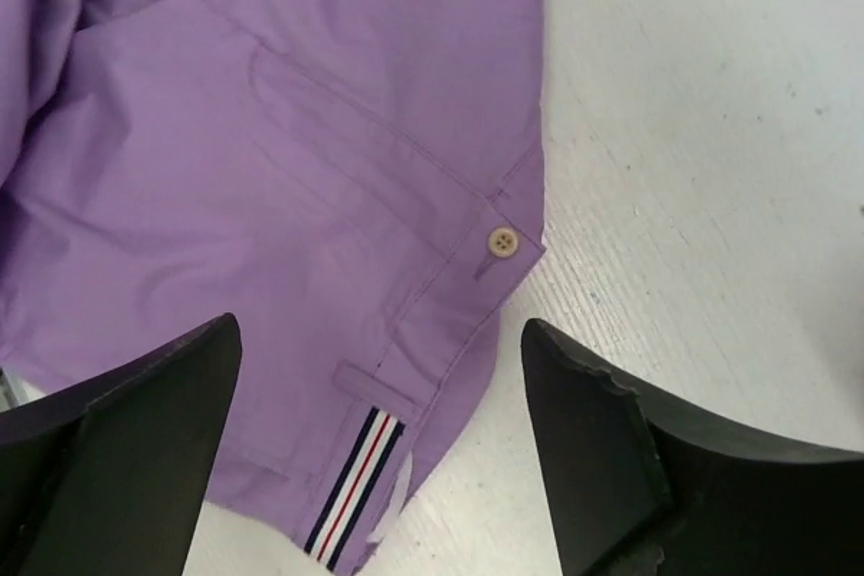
[request] Would going 0.06 meters forward take the gripper's fingertips beyond the small yellow button at pixel (504, 238)? (yes/no)
[reply] No.
[request] Getting the small yellow button at pixel (504, 238) to the fabric at pixel (274, 123) means moving it which way on screen, right or left?
[reply] Left.
[request] For moving the small yellow button at pixel (504, 238) to the fabric at pixel (274, 123), state the direction in the image: up or down.
[reply] Up.
[request] Does a forward move of 0.1 meters leave the gripper's fingertips short of the fabric at pixel (274, 123)? (yes/no)
[reply] Yes.
